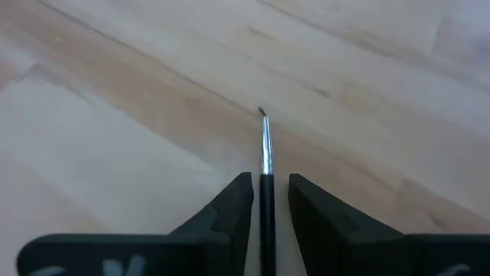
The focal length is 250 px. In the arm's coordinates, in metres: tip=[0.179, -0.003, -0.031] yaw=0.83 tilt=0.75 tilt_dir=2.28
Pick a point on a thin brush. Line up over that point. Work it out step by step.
Thin brush: at (265, 153)
Spot straight below the gripper: (269, 181)
Gap right in the image ≈ -0.004 m
Gap up in the image ≈ 0.010 m
Image right, in the arm's axes = (cos(yaw), sin(yaw)) = (cos(0.83), sin(0.83)) = (0.675, 0.738)
Image up, in the arm's axes = (-sin(yaw), cos(yaw)) = (-0.738, 0.675)
Move = gap right × image right + gap up × image up = -0.004 × (0.675, 0.738) + 0.010 × (-0.738, 0.675) = (-0.010, 0.004) m
New position = tip + move = (0.179, -0.003) + (-0.010, 0.004) = (0.169, 0.001) m
Distance to move = √((-0.010)² + 0.004²) = 0.011 m
Lined up before the move (within 0.02 m)? 0.011 < 0.02, so yes
